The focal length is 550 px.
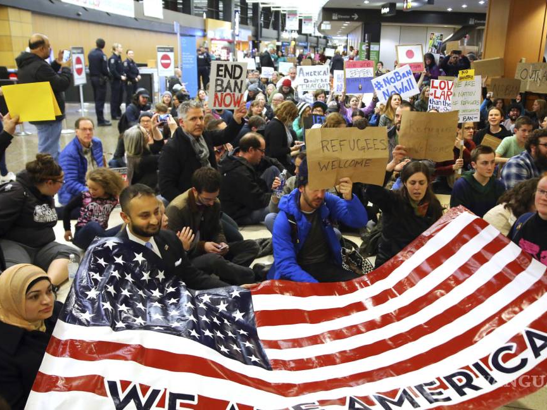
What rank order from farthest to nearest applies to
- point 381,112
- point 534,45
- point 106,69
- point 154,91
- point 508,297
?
point 154,91 > point 106,69 > point 534,45 > point 381,112 > point 508,297

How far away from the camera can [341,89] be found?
13720 millimetres

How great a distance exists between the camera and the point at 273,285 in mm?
3364

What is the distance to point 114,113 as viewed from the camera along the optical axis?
16896 millimetres

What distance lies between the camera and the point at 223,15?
42526 mm

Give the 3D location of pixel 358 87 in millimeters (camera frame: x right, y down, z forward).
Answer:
(1703, -2365, 11110)

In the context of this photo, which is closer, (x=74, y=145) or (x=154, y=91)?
(x=74, y=145)

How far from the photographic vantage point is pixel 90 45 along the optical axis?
938 inches

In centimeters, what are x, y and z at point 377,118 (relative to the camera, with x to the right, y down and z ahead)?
(192, -161, 1017)

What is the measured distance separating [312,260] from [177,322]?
158 centimetres

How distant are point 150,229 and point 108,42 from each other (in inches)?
950

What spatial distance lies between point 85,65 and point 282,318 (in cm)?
2215

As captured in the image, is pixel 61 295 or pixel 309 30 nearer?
pixel 61 295

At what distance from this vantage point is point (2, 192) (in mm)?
4661

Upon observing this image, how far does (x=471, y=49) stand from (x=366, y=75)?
47.5 feet

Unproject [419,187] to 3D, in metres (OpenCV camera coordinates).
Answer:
(1.14, -0.14, 4.30)

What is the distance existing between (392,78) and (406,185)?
4.89 metres

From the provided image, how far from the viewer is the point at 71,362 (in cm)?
246

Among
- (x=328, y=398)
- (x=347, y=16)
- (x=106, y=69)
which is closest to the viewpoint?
(x=328, y=398)

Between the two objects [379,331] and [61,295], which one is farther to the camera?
[61,295]

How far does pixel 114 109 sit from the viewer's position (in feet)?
55.3

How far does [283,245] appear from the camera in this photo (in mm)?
4034

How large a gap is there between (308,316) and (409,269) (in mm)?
728
